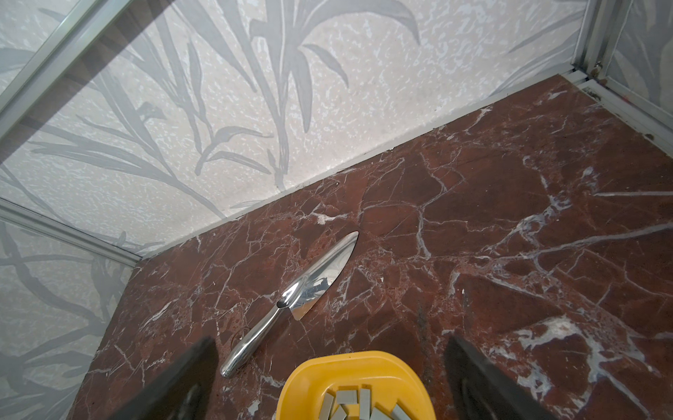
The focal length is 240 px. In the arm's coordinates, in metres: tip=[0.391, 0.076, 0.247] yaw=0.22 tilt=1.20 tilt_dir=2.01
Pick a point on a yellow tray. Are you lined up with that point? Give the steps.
Yellow tray: at (349, 359)
Spot straight below the gripper: (418, 383)
Offset right in the picture ≈ -0.066 m
Offset up in the picture ≈ 0.023 m
Picture right, in the arm's axes = (cos(yaw), sin(yaw)) = (cos(0.22), sin(0.22)) = (0.976, 0.218)
Picture up, in the arm's axes = (-sin(yaw), cos(yaw)) = (-0.218, 0.976)
Move = offset right × picture right + offset up × picture up = -0.066 × (0.976, 0.218) + 0.023 × (-0.218, 0.976) = (-0.069, 0.008) m
Target = tip + move = (0.391, 0.076) + (-0.069, 0.008) = (0.322, 0.084) m
Length of the move = √((-0.069)² + 0.008²) = 0.069 m
Lined up (within 0.02 m)? 0.069 ≥ 0.02, so no
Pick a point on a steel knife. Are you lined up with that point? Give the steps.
Steel knife: at (302, 291)
Spot straight below the gripper: (418, 383)
Offset right in the picture ≈ -0.156 m
Offset up in the picture ≈ 0.123 m
Picture right, in the arm's axes = (cos(yaw), sin(yaw)) = (cos(0.22), sin(0.22)) = (0.976, 0.218)
Picture up, in the arm's axes = (-sin(yaw), cos(yaw)) = (-0.218, 0.976)
Move = offset right × picture right + offset up × picture up = -0.156 × (0.976, 0.218) + 0.123 × (-0.218, 0.976) = (-0.179, 0.086) m
Target = tip + move = (0.391, 0.076) + (-0.179, 0.086) = (0.212, 0.162) m
Length of the move = √((-0.179)² + 0.086²) = 0.199 m
Lined up (within 0.02 m)? 0.199 ≥ 0.02, so no
